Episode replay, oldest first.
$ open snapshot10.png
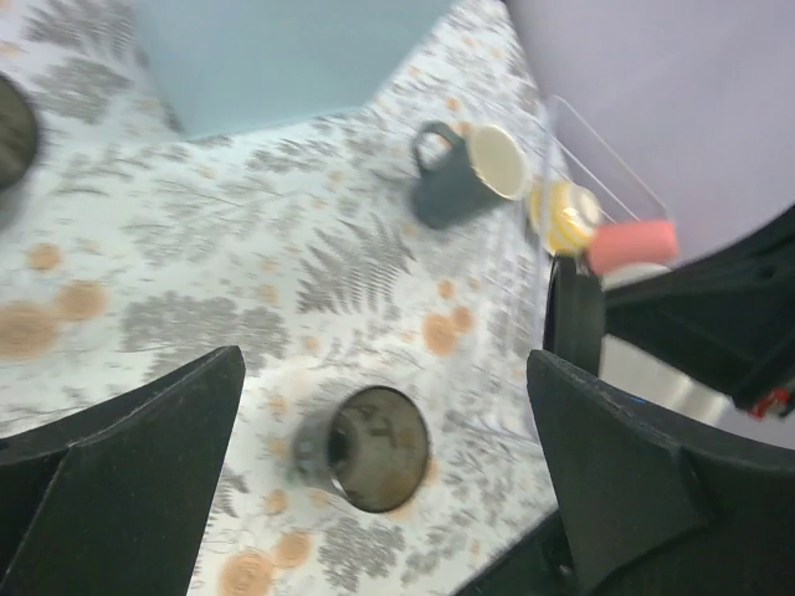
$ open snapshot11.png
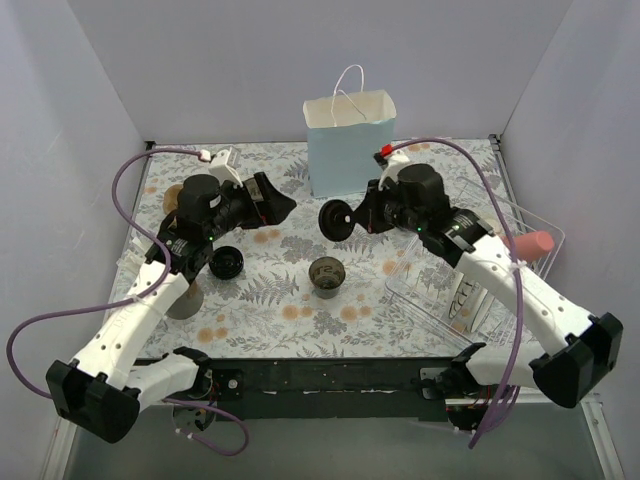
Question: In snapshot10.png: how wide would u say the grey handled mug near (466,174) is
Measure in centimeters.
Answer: That'd be about 11.6 centimeters.

